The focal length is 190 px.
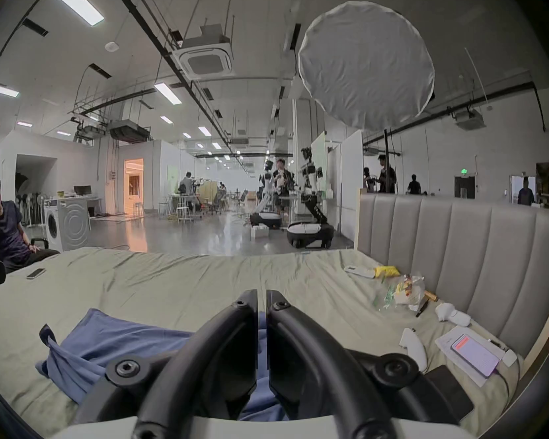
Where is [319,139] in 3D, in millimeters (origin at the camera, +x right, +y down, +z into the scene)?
(1025, -1783, 3881)

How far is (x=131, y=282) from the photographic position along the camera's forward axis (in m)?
0.592

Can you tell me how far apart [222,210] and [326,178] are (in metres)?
4.301

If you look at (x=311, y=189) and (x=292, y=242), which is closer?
(x=311, y=189)

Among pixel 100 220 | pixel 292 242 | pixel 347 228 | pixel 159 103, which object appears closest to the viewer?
pixel 292 242

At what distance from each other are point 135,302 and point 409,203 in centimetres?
110.8

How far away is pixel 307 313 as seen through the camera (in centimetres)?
52.4

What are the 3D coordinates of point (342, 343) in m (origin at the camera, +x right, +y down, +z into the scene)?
(0.173, 0.309, 0.387)

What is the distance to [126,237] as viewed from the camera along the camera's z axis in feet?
10.491

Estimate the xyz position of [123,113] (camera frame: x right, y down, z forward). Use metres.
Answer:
(-5.819, -4.100, 4.877)

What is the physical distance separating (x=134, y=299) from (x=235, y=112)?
8.116 m

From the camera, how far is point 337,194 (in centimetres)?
363.7

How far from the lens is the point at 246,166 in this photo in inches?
281.56

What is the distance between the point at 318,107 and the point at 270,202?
4.151 metres

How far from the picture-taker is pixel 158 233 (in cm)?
373.2

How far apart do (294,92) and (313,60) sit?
4.028 m

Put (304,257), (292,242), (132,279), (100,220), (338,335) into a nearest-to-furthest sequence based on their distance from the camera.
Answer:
(338,335)
(132,279)
(304,257)
(292,242)
(100,220)

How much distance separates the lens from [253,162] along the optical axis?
7.167m

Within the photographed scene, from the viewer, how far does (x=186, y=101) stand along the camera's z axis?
18.005ft

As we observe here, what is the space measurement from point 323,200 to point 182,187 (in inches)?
179.02

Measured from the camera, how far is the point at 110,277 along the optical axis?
1.937ft

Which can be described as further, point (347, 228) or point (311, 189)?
point (347, 228)
